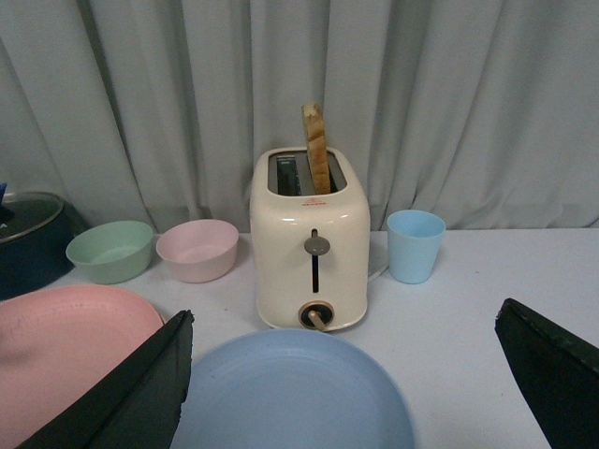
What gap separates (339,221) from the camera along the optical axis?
368mm

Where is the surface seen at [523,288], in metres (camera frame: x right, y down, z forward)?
(0.311, 0.083, 0.514)

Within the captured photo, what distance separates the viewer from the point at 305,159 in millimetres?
513

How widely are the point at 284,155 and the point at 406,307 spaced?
10.37 inches

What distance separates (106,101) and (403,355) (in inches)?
19.92

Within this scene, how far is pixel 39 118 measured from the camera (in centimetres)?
50.5

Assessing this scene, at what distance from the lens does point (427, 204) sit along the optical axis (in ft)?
1.979

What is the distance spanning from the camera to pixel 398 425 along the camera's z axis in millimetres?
324

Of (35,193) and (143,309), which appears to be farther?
(35,193)

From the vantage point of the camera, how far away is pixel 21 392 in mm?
381

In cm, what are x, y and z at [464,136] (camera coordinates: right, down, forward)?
(24.0, -13.5, 54.0)

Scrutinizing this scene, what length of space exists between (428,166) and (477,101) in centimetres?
11.0

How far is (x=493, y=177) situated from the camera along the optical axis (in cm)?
58.8

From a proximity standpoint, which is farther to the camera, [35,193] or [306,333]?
[35,193]

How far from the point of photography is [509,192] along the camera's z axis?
0.593m

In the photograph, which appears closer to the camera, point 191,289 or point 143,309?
point 143,309

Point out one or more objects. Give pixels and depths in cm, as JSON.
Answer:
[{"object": "light blue round plastic plate", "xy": [289, 393], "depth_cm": 37.2}]

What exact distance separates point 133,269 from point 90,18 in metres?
0.338
